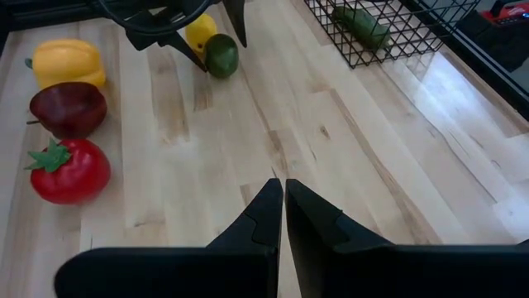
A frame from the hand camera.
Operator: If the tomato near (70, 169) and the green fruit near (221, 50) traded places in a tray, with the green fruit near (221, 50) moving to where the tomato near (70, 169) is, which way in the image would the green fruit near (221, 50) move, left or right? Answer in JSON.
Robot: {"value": "left"}
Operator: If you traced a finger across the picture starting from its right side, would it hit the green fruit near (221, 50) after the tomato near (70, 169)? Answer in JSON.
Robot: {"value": "no"}
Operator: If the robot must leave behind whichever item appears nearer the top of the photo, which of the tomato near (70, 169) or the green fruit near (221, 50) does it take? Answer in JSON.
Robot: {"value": "the tomato"}
